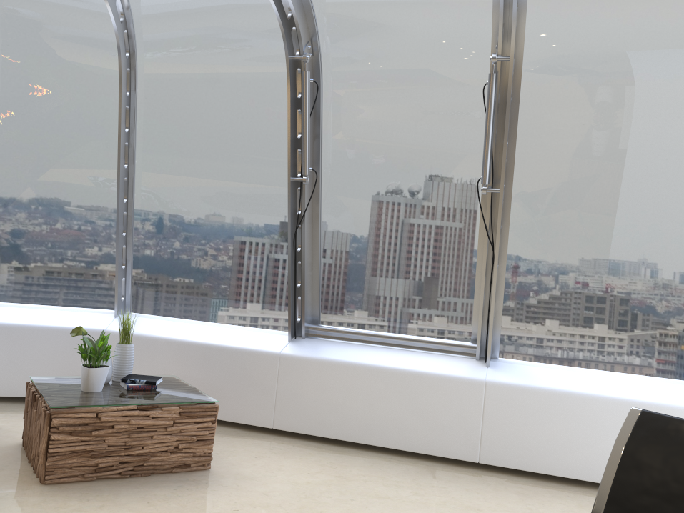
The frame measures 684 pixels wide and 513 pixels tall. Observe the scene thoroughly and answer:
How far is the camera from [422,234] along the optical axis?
486 centimetres

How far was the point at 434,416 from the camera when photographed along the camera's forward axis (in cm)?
451

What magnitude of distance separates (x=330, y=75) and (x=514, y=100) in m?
1.36

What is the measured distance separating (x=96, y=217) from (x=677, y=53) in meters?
4.63

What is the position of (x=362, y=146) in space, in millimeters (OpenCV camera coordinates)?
(158, -843, 4830)

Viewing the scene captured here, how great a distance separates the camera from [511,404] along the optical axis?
438 cm

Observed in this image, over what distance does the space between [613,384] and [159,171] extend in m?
3.91

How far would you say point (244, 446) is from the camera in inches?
176

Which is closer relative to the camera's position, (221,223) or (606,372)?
(606,372)

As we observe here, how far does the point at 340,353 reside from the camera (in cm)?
484

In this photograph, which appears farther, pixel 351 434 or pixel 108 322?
pixel 108 322

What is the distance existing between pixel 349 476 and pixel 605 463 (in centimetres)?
171

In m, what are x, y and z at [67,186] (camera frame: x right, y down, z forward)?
(-2.32, -0.60, 5.37)

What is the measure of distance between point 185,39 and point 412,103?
1845 millimetres

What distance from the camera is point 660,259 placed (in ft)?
14.5

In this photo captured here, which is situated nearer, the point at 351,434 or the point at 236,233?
the point at 351,434

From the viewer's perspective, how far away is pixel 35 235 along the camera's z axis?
17.8ft

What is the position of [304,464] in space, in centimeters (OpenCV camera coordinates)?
(-24, 137, 419)

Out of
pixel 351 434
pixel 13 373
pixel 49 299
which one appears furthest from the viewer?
pixel 49 299

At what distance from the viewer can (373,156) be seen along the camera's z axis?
4.83 metres

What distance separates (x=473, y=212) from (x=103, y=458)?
2.97 m

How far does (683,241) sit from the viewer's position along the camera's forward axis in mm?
4360

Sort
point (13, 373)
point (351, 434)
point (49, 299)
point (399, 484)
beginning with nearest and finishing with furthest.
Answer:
point (399, 484), point (351, 434), point (13, 373), point (49, 299)
